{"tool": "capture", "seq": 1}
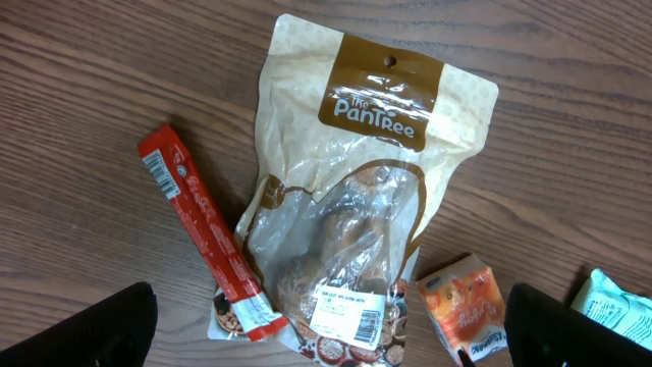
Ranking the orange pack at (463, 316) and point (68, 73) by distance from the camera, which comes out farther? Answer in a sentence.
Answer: I'd go with the orange pack at (463, 316).
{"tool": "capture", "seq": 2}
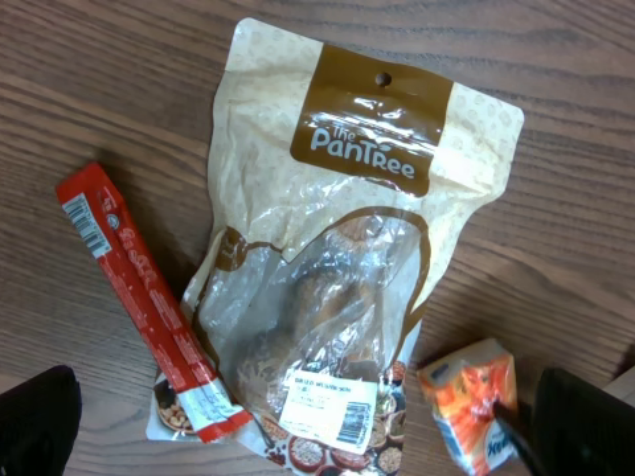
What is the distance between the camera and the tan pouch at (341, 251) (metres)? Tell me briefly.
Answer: Maybe 0.21 m.
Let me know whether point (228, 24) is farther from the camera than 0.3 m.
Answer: no
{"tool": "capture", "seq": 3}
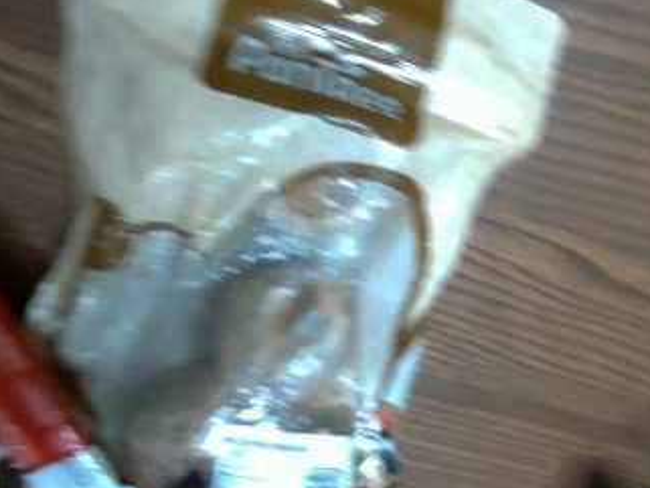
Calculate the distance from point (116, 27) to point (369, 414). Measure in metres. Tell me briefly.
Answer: Approximately 0.15 m.
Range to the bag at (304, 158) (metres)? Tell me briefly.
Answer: Close to 0.20 m.
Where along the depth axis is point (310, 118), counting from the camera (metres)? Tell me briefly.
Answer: Estimated at 0.20 m.
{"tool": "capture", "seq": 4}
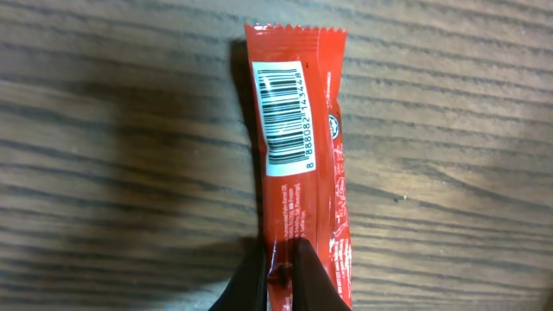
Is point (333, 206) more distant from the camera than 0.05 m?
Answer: yes
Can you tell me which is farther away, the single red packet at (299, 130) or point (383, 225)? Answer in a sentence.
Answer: I think point (383, 225).
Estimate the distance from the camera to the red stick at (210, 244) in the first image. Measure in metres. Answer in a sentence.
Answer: The camera is 0.22 m from the red stick at (210, 244) in the first image.
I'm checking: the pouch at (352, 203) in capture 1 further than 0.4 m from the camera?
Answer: no
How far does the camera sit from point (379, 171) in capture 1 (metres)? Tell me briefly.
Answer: Around 0.21 m.
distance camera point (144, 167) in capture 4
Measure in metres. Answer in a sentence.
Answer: It's 0.08 m away.
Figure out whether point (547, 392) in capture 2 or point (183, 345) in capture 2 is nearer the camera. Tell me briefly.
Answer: Point (547, 392) in capture 2, I think.
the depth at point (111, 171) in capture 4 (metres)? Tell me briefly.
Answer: Depth: 0.08 m.
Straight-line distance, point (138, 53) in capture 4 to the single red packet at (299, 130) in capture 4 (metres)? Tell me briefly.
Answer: Somewhere around 0.05 m.
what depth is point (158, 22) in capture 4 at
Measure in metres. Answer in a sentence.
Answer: I'd estimate 0.08 m.
